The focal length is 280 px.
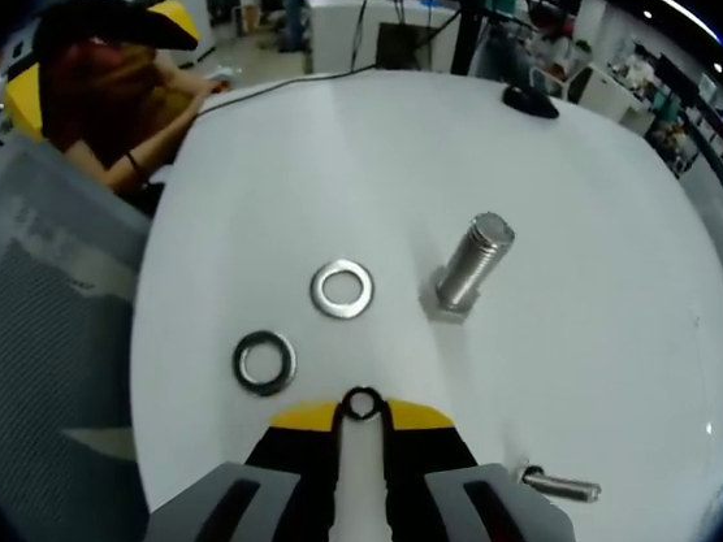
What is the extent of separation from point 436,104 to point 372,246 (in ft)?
0.743

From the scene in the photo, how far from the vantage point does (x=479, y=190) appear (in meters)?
0.202

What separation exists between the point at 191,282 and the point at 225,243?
0.035 m

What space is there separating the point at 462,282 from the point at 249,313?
0.375 ft

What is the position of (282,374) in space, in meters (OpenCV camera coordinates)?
(-0.039, 0.052, 0.129)

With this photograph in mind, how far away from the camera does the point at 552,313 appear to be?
0.495 feet

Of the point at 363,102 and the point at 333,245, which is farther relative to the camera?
the point at 363,102

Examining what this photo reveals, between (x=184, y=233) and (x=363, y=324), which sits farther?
(x=184, y=233)

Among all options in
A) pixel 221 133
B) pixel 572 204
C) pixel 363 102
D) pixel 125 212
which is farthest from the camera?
pixel 363 102

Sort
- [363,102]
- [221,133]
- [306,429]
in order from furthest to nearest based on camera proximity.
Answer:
[363,102], [221,133], [306,429]

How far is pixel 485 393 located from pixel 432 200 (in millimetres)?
134

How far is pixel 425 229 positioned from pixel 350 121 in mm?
147

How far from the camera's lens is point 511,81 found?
1.288 meters

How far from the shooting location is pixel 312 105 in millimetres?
264

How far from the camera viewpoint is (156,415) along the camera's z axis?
0.364 ft

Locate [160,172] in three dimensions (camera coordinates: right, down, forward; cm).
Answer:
(-37.8, -19.4, 39.9)

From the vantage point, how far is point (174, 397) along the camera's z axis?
0.388 ft

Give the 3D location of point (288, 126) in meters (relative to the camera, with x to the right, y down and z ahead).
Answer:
(-0.071, -0.144, 0.241)

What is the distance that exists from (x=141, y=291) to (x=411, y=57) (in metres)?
2.241

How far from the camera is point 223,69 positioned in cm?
67.5

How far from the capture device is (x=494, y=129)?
0.259 m

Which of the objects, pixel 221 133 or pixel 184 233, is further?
pixel 221 133

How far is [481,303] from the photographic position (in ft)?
0.504
